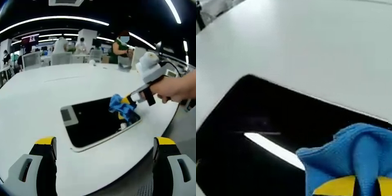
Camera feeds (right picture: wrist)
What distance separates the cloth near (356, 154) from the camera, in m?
roughly 0.109 m

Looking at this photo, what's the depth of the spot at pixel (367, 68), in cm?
roughly 20.1 cm

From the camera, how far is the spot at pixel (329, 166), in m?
roughly 0.118 m

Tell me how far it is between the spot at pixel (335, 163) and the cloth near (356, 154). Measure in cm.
roughly 1.6 cm

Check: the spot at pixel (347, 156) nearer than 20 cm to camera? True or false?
true

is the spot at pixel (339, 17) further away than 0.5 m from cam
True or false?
false

